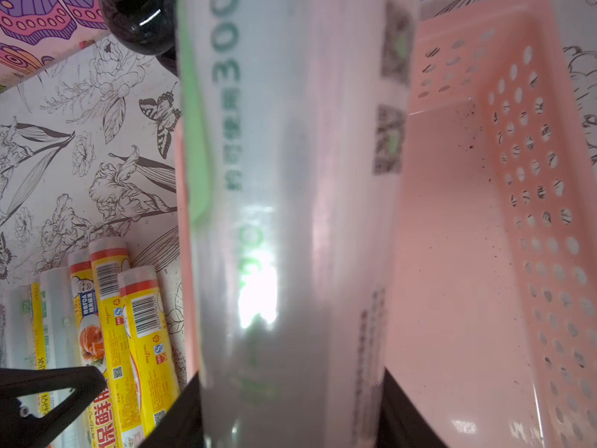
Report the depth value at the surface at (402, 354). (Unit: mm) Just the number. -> 220
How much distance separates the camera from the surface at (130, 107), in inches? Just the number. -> 13.8
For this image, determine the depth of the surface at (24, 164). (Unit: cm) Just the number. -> 43.0
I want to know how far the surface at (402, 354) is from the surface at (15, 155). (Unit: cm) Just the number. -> 68.5
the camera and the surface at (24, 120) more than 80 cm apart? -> no
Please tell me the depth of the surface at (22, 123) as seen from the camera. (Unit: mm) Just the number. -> 440
